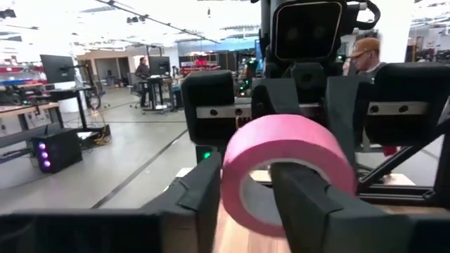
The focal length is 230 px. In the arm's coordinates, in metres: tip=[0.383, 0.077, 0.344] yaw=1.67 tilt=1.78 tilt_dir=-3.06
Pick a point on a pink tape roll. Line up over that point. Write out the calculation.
Pink tape roll: pixel (280, 138)
Where the gripper would land: (248, 193)
Error right in the image ≈ 0.012 m
Error up in the image ≈ -0.017 m, ignoring height (the point only appears above the landing spot because of the viewpoint)
Image right, in the arm's axes = (cos(yaw), sin(yaw)) = (cos(1.67), sin(1.67)) = (-0.099, 0.995)
Image up, in the arm's axes = (-sin(yaw), cos(yaw)) = (-0.995, -0.099)
Move = error right × image right + error up × image up = 0.012 × (-0.099, 0.995) + (-0.017) × (-0.995, -0.099) = (0.016, 0.014) m
Target = tip + move = (0.383, 0.077) + (0.016, 0.014) = (0.399, 0.091) m
Length of the move = √(0.016² + 0.014²) = 0.021 m
Lined up before the move (within 0.02 m)? 0.021 ≥ 0.02, so no
